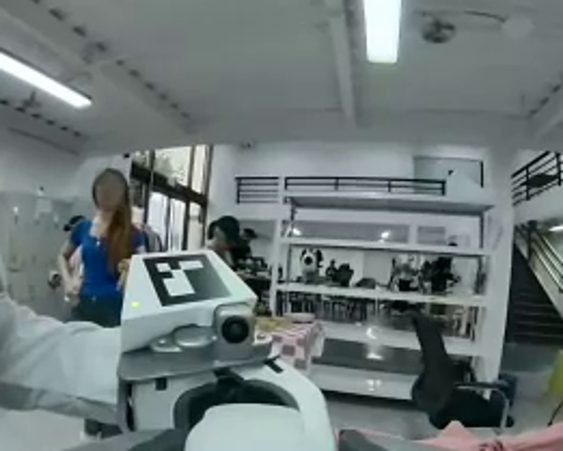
**Question:** I'm trying to figure out if the surface at (346, 419) or the surface at (527, 108) is closer to the camera. Which?
**Answer:** the surface at (346, 419)

**Question:** How far does the surface at (182, 85) lie from the point of view of this shot? Use cm.
**Answer:** about 339 cm

**Question:** Please tell me the depth of the surface at (244, 374) as seen from the camera. Use cm.
**Answer:** about 19 cm

**Question:** i need the depth for the surface at (309, 78)
Use cm.
**Answer:** about 319 cm

**Question:** Work out how far the surface at (346, 419) is from the surface at (527, 108). Use cm.
**Answer:** about 364 cm

**Question:** What is the depth value of the surface at (520, 78)? Use cm.
**Answer:** about 257 cm

**Question:** Give the depth of the surface at (359, 63) relative to the camera. Use cm.
**Answer:** about 285 cm

